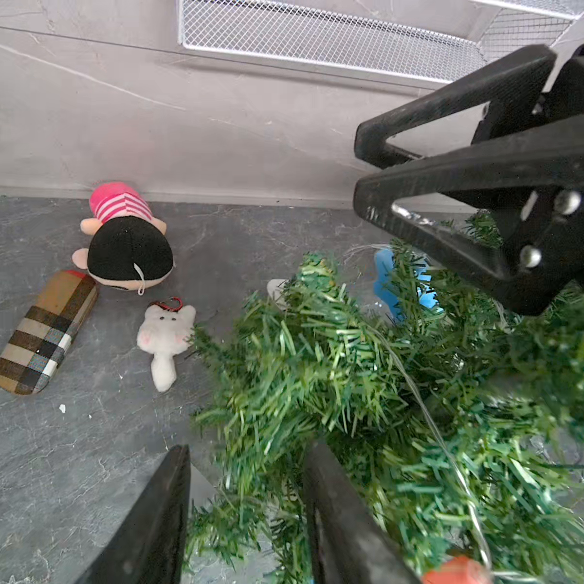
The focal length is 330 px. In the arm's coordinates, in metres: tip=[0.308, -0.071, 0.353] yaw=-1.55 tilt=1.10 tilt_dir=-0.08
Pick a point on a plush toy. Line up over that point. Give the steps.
Plush toy: at (126, 258)
Going straight down, the gripper lands at: (191, 513)
Error right in the image ≈ -0.113 m
Error up in the image ≈ 0.259 m
Image right, in the arm's axes = (cos(yaw), sin(yaw)) = (cos(-1.55), sin(-1.55)) = (0.021, -1.000)
Image up, in the arm's axes = (-sin(yaw), cos(yaw)) = (1.000, 0.021)
Move = error right × image right + error up × image up = -0.113 × (0.021, -1.000) + 0.259 × (1.000, 0.021) = (0.257, 0.118) m
Target = tip + move = (0.308, -0.071) + (0.257, 0.118) = (0.565, 0.047) m
Length of the move = √(0.257² + 0.118²) = 0.283 m
Lined up to begin with (within 0.02 m)? 0.283 ≥ 0.02, so no
